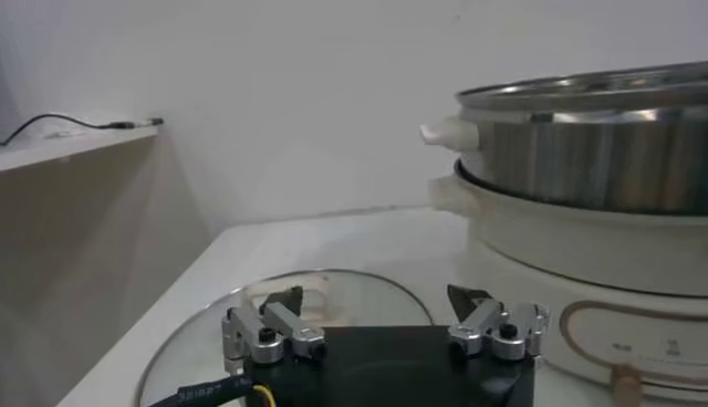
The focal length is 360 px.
how far is the point at <379, 187> from the point at <220, 275> in real life
Use centimeters. Digits only.

32.6

depth check: the point at <42, 298> beyond the point at <220, 275>?

Yes.

Estimate how far from the lens the point at <379, 187> is. Use centimeters. Digits only.

69.9

Where along the depth axis is the point at <207, 267>, counting from the camera? Use centimeters. Digits only.

56.5

the camera and the point at <108, 291> more than 100cm apart?

No.

Kindly provide the distance between the point at <42, 298> and the point at <352, 27>. Use centimeters. Digits only.

88.9

